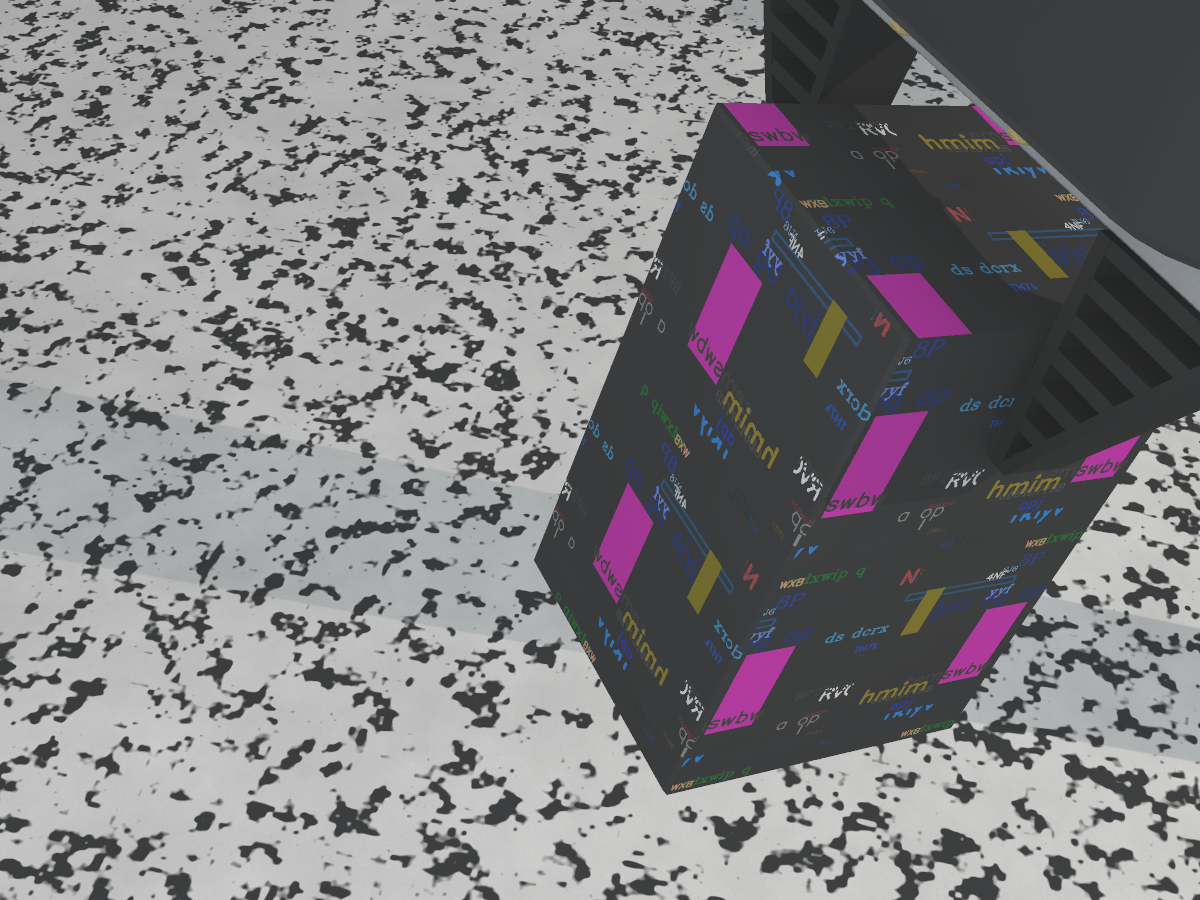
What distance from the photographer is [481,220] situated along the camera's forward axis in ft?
3.203

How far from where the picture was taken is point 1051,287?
0.946 feet

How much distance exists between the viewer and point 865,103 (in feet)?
1.074

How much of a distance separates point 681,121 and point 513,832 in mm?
527

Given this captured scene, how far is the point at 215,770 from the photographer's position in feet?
2.275

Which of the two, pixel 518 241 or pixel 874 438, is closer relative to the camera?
pixel 874 438

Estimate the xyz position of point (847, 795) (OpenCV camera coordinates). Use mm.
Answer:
(99, 139, 688)

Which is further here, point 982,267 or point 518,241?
point 518,241

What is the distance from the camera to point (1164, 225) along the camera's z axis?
245 millimetres

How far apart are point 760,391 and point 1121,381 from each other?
6.2 cm

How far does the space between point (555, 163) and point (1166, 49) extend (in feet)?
2.613

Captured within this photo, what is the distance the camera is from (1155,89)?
24.1 cm

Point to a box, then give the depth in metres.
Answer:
[824,440], 0.283 metres

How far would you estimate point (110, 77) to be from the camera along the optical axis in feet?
3.562

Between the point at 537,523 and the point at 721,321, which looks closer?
the point at 721,321

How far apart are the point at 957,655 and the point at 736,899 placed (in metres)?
0.329

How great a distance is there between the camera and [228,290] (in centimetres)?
92.6

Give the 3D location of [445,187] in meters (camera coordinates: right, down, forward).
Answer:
(-0.090, -0.153, 1.000)
